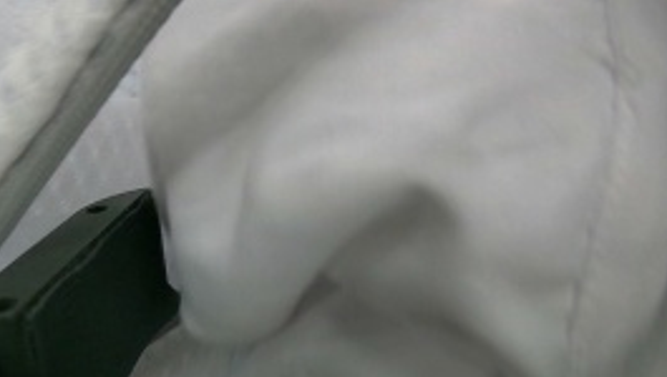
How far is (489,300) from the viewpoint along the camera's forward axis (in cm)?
6.7

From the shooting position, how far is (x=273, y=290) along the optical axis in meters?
0.073

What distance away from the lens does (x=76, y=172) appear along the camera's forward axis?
5.29 inches

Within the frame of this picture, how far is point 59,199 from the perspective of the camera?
127mm

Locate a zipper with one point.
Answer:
(84, 76)

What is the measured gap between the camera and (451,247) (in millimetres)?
67

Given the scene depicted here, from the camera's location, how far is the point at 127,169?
13.8 cm

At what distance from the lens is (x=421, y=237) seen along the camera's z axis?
6.8 cm

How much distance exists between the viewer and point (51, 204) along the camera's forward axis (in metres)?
0.126
